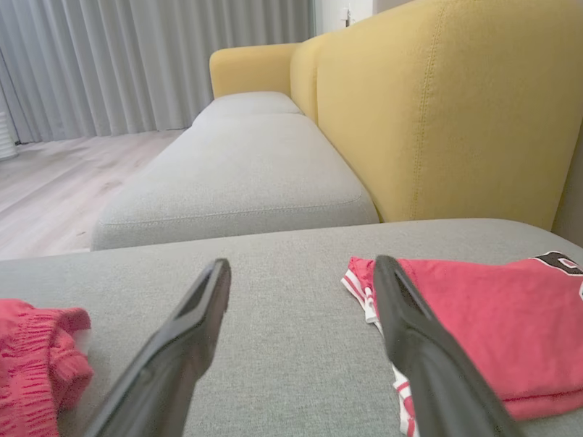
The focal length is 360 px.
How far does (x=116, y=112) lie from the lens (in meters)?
3.61

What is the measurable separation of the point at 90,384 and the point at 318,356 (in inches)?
6.40

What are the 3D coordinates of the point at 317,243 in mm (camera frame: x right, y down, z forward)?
(32, 31, 435)

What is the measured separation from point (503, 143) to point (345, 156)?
49.6 centimetres

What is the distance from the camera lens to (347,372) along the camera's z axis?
0.24 meters

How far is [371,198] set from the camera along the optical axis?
2.386ft

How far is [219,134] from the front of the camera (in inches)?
45.85

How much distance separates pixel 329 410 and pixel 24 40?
428.8 centimetres

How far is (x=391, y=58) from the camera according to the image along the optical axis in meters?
0.65

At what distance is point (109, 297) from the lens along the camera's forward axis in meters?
0.34

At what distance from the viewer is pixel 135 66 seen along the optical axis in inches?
136.44

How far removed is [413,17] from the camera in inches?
23.47

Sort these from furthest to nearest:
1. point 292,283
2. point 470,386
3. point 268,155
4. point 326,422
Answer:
point 268,155, point 292,283, point 326,422, point 470,386

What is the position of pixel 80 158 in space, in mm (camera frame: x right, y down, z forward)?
(-1620, -456, 2769)

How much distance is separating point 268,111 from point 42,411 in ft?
5.61

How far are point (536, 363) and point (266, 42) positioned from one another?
12.314 feet

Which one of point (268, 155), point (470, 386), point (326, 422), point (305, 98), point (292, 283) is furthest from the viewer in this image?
point (305, 98)

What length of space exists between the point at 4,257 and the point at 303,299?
145.5 centimetres

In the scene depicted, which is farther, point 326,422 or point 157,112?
point 157,112

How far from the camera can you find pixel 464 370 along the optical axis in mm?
65

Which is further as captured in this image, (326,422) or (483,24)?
(483,24)

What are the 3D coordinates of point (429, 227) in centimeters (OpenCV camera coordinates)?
(18.4, 1.2, 47.4)

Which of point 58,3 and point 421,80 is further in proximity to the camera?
point 58,3
